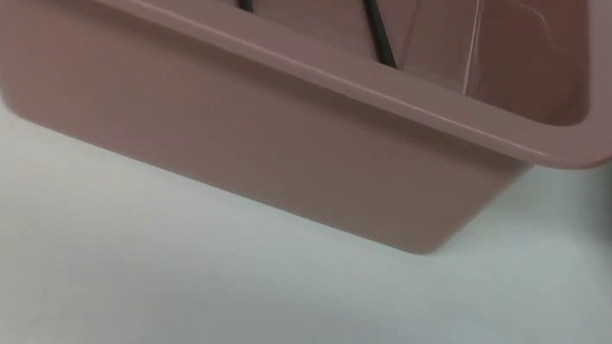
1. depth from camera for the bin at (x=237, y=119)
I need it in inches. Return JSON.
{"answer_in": 9.5}
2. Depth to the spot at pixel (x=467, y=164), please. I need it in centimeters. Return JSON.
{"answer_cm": 22.6}
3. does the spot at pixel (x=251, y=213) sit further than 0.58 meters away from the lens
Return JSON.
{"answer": false}
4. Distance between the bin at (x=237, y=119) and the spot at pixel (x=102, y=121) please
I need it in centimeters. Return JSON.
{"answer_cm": 5.2}
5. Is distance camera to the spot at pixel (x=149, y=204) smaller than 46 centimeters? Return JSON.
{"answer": true}
